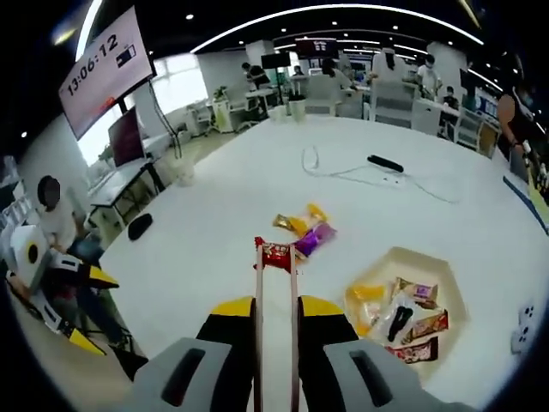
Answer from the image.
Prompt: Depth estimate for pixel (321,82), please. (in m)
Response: 1.599 meters

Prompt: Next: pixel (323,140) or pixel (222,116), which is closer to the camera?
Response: Pixel (323,140)

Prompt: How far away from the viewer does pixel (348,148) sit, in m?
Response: 0.568 meters

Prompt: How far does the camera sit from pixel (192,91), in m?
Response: 3.826 meters

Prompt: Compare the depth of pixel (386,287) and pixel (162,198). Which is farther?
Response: Pixel (162,198)

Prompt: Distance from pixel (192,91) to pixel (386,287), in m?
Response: 5.599 meters

